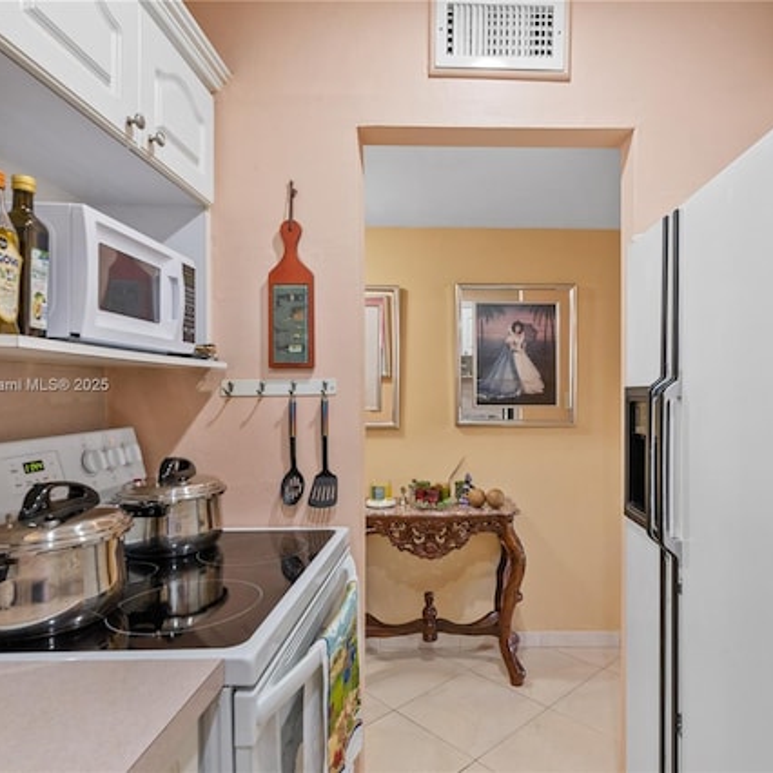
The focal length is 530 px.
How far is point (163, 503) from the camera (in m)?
1.289
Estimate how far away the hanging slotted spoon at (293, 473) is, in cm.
159.6
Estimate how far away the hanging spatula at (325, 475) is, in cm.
159.8
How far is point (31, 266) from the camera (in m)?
0.917
